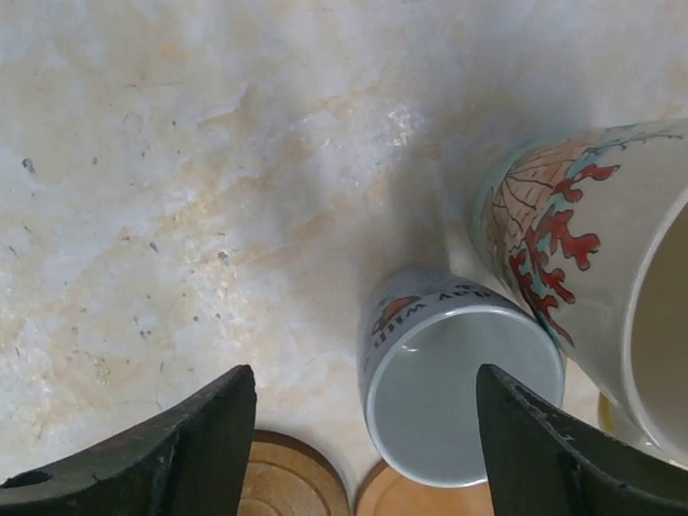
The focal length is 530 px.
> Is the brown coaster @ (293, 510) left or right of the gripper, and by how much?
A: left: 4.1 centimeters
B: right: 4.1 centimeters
A: left: 4.1 centimeters
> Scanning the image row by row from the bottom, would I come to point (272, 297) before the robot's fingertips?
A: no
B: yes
A: no
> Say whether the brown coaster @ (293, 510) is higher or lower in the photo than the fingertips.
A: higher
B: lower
B: lower
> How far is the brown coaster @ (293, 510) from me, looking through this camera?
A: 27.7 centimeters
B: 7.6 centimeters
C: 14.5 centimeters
A: 27.7 centimeters
